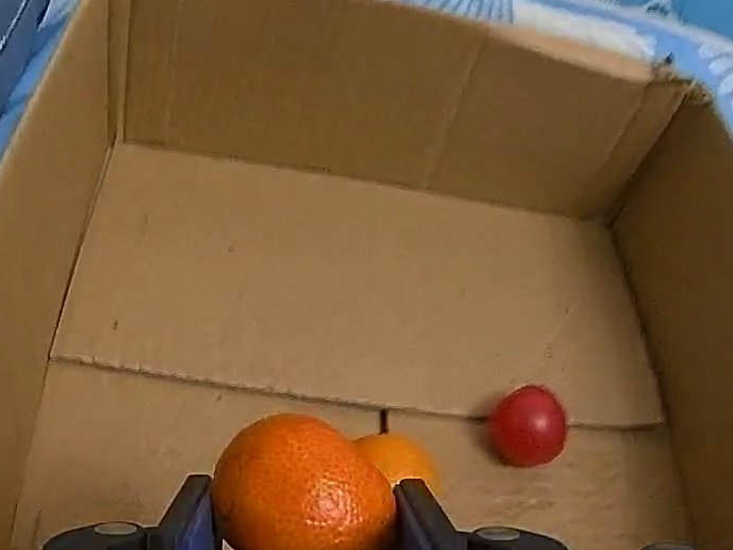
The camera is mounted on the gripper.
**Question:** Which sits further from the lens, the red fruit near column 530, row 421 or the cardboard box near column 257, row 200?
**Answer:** the cardboard box

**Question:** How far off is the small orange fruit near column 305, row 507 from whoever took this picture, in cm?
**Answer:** approximately 13.1 cm

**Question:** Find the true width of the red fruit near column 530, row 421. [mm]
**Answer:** approximately 31 mm

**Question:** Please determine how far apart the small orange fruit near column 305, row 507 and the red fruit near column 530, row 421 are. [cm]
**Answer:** approximately 18.7 cm

